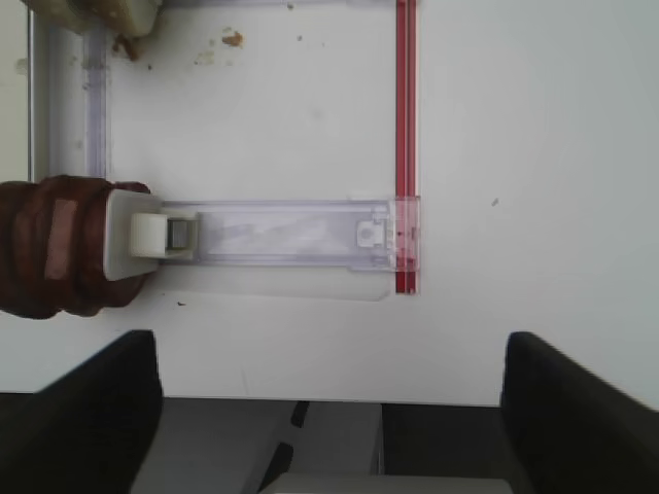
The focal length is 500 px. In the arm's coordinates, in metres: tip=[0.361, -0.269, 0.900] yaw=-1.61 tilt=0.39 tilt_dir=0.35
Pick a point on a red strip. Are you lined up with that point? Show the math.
Red strip: at (406, 167)
Spot straight below the gripper: (371, 290)
Gap right in the image ≈ 0.017 m
Gap up in the image ≈ 0.063 m
Image right, in the arm's axes = (cos(yaw), sin(yaw)) = (cos(-1.61), sin(-1.61)) = (-0.039, -0.999)
Image up, in the arm's axes = (-sin(yaw), cos(yaw)) = (0.999, -0.039)
Move = gap right × image right + gap up × image up = 0.017 × (-0.039, -0.999) + 0.063 × (0.999, -0.039) = (0.062, -0.019) m
New position = tip + move = (0.361, -0.269) + (0.062, -0.019) = (0.423, -0.288) m
Length of the move = √(0.062² + (-0.019)²) = 0.065 m
Lined up (within 0.02 m)? 0.065 ≥ 0.02, so no
